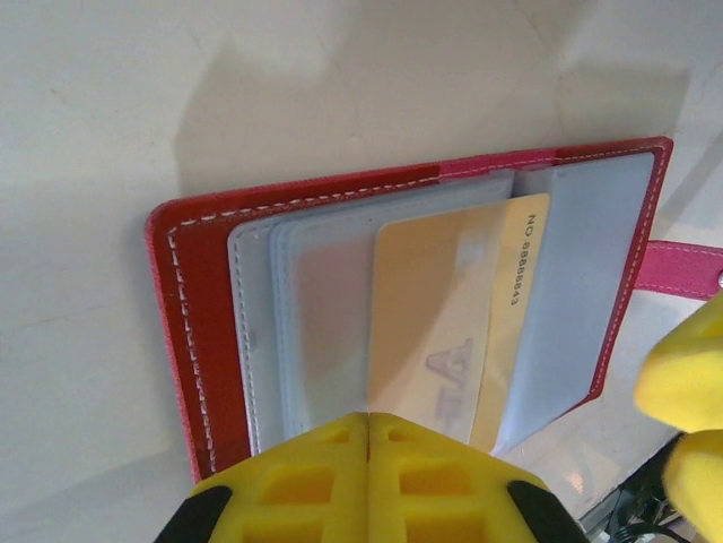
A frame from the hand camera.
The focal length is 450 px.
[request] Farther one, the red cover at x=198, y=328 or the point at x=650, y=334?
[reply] point at x=650, y=334
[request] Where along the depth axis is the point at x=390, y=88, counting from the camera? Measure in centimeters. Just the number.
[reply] 8.4
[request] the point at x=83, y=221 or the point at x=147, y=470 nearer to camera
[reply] point at x=83, y=221
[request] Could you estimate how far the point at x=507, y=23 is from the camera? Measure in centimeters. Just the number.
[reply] 9.4
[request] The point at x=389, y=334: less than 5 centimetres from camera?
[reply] No.
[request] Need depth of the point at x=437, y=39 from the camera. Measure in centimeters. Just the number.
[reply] 8.6
